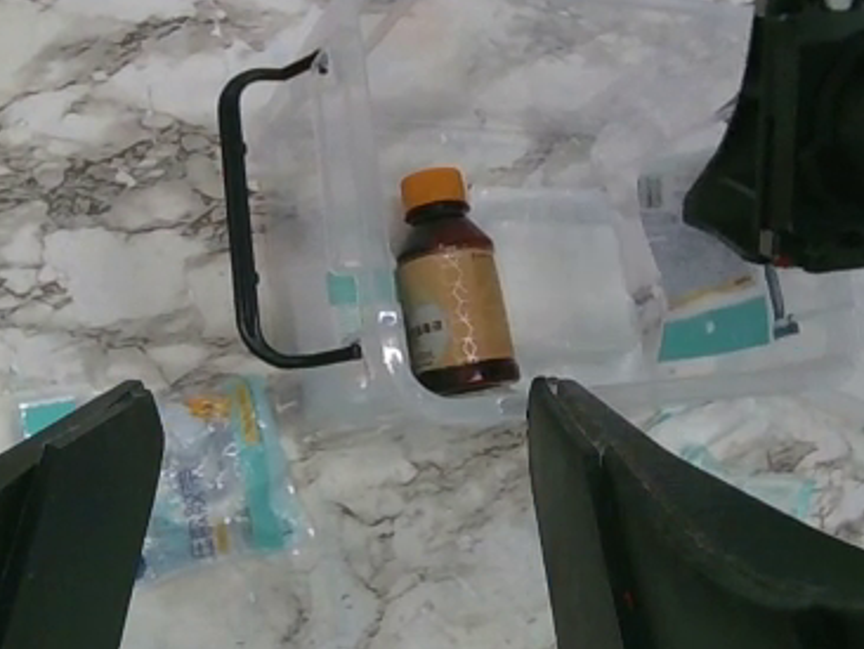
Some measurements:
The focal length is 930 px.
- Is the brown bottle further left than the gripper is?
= no
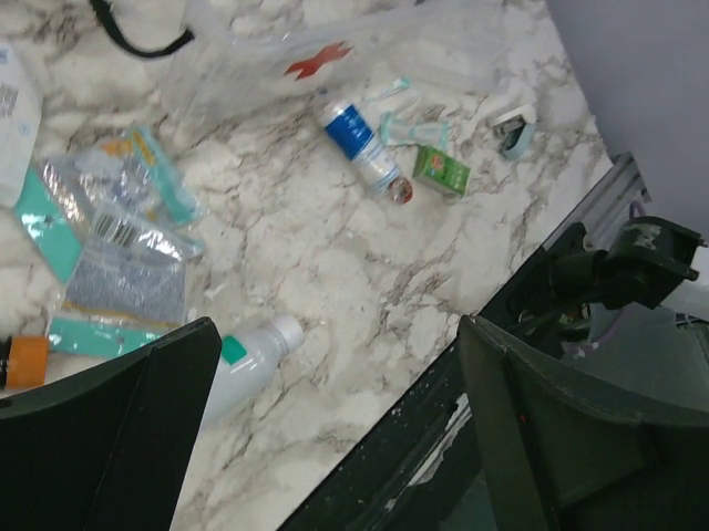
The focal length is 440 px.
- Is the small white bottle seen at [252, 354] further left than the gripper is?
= yes
